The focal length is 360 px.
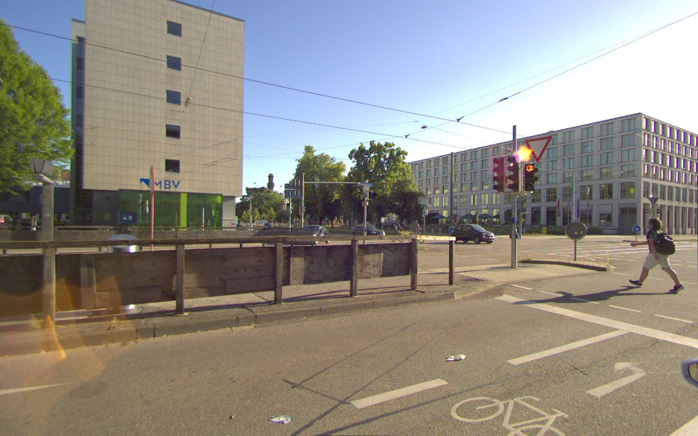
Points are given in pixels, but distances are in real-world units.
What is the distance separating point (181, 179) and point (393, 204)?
33.2 m

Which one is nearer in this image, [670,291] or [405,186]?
[670,291]

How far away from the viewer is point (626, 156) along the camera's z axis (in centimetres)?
7093

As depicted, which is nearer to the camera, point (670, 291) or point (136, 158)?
point (670, 291)

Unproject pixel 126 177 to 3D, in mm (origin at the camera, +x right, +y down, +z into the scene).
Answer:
(-21262, -3882, 33782)

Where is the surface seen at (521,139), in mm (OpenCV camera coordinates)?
(5204, -2391, 10938)

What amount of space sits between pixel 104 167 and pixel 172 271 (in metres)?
34.9

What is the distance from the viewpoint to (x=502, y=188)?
11292 mm

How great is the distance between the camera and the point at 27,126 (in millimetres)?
23278

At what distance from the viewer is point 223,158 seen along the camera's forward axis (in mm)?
38210

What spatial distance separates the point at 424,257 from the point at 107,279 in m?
11.3

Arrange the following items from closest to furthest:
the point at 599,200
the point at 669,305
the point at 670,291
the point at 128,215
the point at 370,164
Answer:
the point at 669,305
the point at 670,291
the point at 128,215
the point at 370,164
the point at 599,200

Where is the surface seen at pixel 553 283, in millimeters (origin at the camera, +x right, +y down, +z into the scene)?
(4867, 1453, 8645)

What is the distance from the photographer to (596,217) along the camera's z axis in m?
76.0

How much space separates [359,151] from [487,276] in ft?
188

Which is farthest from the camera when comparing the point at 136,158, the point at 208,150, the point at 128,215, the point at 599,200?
the point at 599,200

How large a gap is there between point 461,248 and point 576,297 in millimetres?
12406

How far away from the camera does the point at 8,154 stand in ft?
80.4

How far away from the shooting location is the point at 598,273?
1023cm

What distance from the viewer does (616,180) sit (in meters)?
72.9

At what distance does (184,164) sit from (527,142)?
33.9m

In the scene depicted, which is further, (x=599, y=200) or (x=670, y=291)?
(x=599, y=200)

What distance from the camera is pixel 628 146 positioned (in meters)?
71.9
